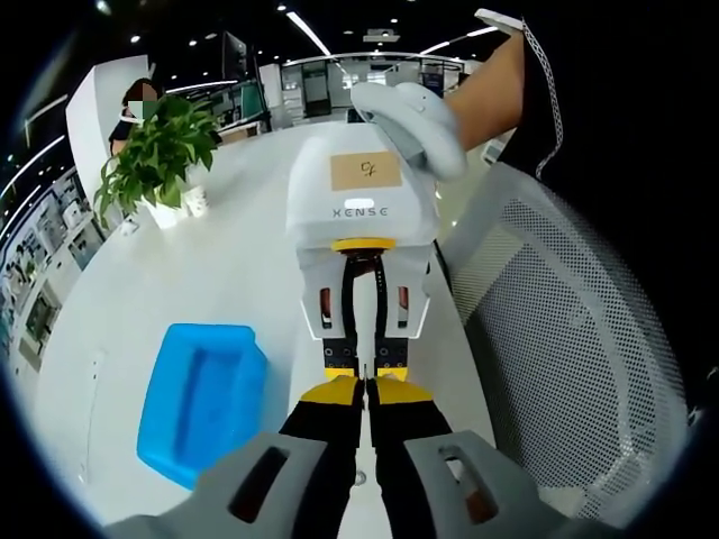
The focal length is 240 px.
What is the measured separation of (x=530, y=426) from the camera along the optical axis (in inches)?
5.72

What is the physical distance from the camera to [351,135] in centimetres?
8.3

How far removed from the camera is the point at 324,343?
5.94 inches

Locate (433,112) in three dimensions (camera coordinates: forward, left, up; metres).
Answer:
(0.072, -0.026, 0.060)

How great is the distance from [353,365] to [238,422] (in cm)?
11.3

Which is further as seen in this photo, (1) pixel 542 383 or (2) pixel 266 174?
(2) pixel 266 174

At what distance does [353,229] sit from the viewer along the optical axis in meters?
0.081

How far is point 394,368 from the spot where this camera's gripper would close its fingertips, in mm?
38

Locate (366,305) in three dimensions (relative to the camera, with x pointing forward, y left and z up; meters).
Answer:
(0.277, -0.003, -0.042)

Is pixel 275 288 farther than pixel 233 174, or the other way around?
pixel 233 174

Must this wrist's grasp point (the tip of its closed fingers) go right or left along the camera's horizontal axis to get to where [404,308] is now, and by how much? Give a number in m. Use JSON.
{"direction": "right", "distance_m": 0.022}

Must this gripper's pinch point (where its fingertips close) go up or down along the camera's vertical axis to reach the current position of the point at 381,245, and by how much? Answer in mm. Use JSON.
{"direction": "up", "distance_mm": 68}

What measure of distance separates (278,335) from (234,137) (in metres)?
3.059

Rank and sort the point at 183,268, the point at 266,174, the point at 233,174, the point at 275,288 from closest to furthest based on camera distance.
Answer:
1. the point at 275,288
2. the point at 183,268
3. the point at 266,174
4. the point at 233,174

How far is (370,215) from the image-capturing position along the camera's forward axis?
0.256 ft

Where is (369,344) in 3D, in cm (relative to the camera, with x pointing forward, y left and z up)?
(24.1, -0.5, -7.7)

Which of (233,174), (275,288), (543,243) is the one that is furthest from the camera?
(233,174)

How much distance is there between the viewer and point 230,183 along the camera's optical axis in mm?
638

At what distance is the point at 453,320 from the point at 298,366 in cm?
17.7

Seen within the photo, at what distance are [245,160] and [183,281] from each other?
2.434ft

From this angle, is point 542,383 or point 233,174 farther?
point 233,174

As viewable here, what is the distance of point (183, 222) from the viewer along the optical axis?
485 mm

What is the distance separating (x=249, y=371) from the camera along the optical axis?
0.185m

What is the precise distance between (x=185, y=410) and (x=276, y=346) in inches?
5.54

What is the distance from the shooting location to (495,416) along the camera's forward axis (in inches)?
7.48

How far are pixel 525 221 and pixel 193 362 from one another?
42.4cm

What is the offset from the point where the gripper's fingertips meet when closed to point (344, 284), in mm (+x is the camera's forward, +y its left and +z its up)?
(35, 16, 50)
